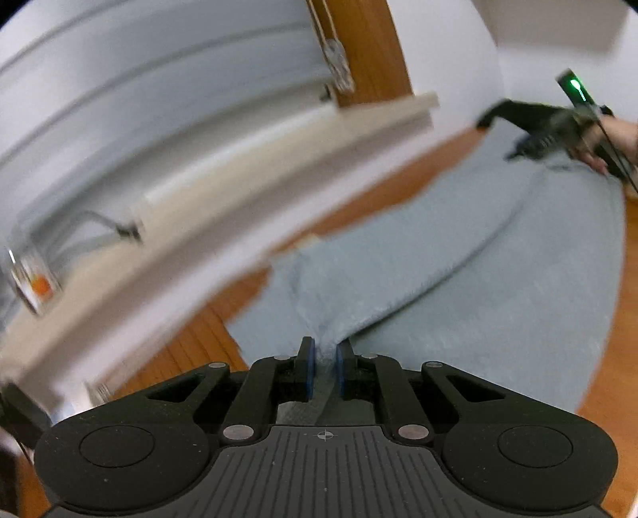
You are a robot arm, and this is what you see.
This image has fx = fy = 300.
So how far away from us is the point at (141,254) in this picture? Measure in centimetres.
The point at (141,254) sits about 24.0cm away.
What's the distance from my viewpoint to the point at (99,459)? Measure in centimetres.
Somewhere near 4.0cm.
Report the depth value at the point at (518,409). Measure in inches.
That's 2.4in.
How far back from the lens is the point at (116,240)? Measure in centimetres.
Roughly 24.0cm.
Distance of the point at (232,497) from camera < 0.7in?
no
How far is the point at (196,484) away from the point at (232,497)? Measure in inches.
About 0.3in, straight-line.
